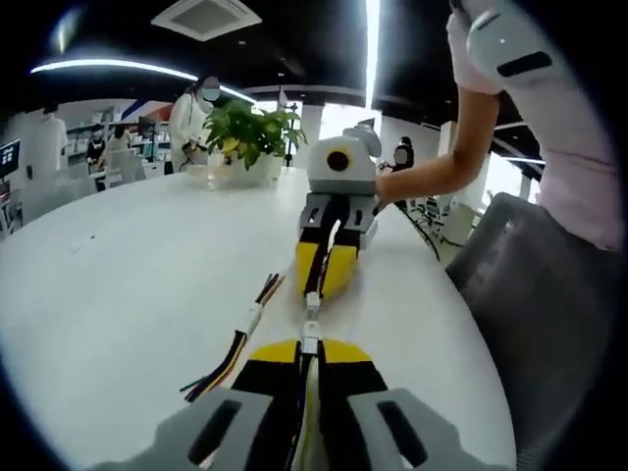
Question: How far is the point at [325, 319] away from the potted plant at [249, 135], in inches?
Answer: 23.8 inches

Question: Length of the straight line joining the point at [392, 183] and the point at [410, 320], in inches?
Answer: 8.8 inches

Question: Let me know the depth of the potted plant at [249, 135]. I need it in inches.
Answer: 22.5 inches

